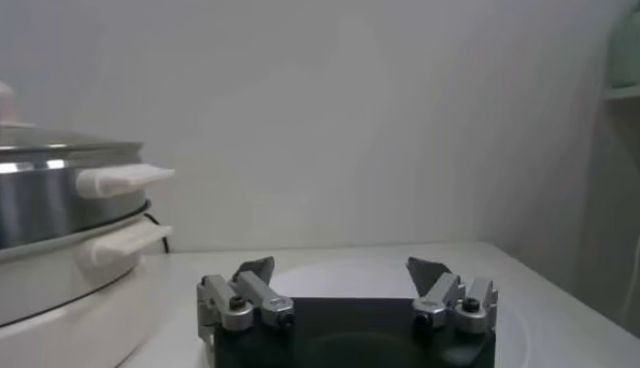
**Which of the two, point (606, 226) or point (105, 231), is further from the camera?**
Point (606, 226), I'd say.

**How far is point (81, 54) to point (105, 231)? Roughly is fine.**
Somewhere around 20 inches.

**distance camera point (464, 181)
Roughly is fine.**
26 inches.

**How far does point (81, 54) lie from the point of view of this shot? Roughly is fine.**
I'd say 26 inches.

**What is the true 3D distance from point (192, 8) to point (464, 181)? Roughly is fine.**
It comes to 23 inches.

